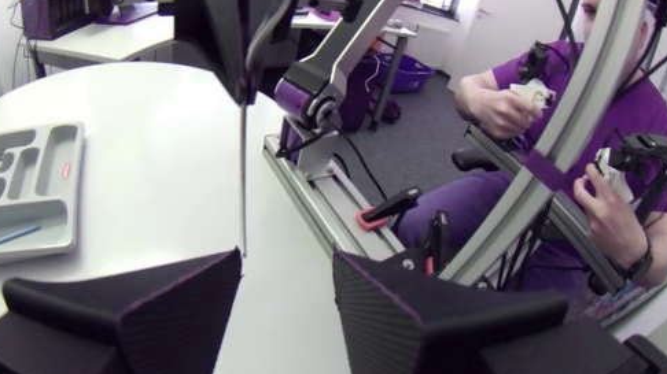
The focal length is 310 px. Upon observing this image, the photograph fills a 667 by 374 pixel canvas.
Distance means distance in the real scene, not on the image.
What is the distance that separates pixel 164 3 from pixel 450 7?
426.1 centimetres

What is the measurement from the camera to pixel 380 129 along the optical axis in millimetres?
2170

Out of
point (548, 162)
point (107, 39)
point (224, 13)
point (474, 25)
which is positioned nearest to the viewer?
point (224, 13)

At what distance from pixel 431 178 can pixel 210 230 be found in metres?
1.682

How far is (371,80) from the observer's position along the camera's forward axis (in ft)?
6.023

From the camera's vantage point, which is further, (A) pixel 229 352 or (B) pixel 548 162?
(A) pixel 229 352

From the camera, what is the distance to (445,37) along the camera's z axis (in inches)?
132.83

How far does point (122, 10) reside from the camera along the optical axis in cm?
99.9

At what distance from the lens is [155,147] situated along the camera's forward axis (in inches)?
18.36

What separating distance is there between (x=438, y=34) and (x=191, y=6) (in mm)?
3846

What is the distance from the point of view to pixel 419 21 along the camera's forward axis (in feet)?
10.143

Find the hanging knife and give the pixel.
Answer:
(243, 158)

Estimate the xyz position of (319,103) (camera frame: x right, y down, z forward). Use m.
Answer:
(-0.018, -0.111, 0.402)

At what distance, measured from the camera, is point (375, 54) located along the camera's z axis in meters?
1.808

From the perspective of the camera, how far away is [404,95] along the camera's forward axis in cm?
278.4

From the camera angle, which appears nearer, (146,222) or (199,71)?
(146,222)

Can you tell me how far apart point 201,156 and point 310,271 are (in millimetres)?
265

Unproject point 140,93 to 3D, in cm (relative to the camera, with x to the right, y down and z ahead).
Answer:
(-42.5, -20.8, 57.4)
